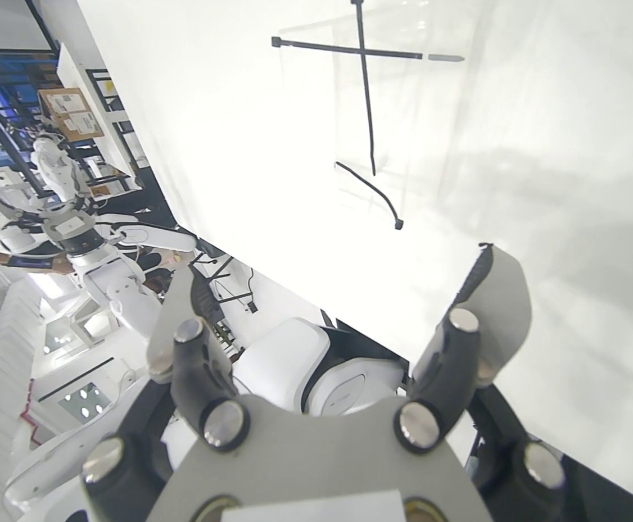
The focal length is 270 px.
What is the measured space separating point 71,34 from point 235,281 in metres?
3.296

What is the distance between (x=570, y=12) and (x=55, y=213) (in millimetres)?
703

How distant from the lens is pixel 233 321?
14.207 feet

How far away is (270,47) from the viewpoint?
7.90 inches

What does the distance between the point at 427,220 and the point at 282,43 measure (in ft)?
0.456

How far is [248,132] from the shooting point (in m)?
0.281

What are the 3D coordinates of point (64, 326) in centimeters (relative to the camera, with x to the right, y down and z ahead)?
(-416.7, 106.7, 443.4)

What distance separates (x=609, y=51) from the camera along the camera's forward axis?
8.4 cm

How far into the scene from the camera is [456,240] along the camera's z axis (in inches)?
6.34

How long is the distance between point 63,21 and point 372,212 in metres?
4.602

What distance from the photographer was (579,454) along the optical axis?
16.4 centimetres

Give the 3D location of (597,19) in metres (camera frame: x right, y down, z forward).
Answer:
(0.104, -0.089, 0.082)

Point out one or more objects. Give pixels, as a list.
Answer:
- faint clear sheet [416,109]
- shorter curved zip tie [372,188]

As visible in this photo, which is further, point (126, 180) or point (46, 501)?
point (126, 180)

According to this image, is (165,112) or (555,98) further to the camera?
(165,112)

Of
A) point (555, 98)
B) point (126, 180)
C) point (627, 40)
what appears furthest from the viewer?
point (126, 180)

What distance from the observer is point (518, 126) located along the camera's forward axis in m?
0.113

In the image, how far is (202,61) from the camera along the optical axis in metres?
0.282
